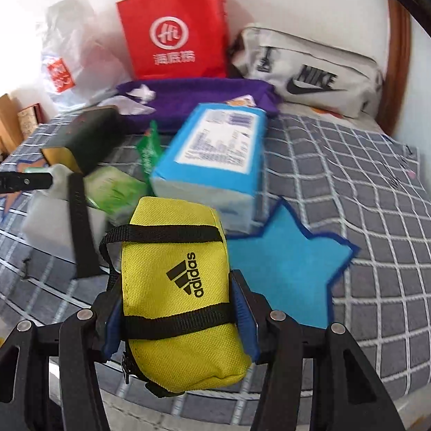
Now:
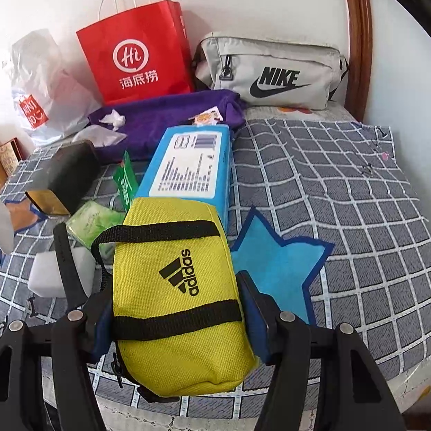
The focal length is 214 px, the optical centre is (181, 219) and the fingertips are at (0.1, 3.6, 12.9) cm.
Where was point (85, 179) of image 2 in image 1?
[105, 145]
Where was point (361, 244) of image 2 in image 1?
[385, 253]
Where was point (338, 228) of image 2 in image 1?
[364, 233]
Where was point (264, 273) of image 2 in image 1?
[288, 265]
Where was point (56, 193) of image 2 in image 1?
[73, 152]
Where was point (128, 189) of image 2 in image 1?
[152, 157]
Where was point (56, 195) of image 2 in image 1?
[72, 154]
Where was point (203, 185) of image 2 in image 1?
[236, 159]
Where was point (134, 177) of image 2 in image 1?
[159, 147]
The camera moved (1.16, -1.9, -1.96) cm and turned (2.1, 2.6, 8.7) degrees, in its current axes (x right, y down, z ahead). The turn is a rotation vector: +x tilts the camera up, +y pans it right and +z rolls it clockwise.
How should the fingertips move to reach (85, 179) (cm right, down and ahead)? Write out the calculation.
In image 1: (105, 145)
Lens distortion: too large to triangulate
Estimated depth ≈ 31.7 cm
Right of the camera ≈ -15.6 cm
Down from the camera ≈ -6.4 cm
From the fingertips = (right, down, depth) − fingertips = (-15.6, -6.4, 31.7) − (0.1, 3.6, 12.9) = (-15.7, -10.0, 18.8) cm
Between the fingers? no
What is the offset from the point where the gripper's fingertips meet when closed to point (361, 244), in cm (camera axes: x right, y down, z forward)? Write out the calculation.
In image 1: (385, 253)
Lens distortion: too large to triangulate
Estimated depth ≈ 17.7 cm
Right of the camera ≈ 20.5 cm
Down from the camera ≈ 2.8 cm
From the fingertips = (right, down, depth) − fingertips = (20.5, 2.8, 17.7) − (0.1, 3.6, 12.9) = (20.4, -0.8, 4.8) cm
Between the fingers? no
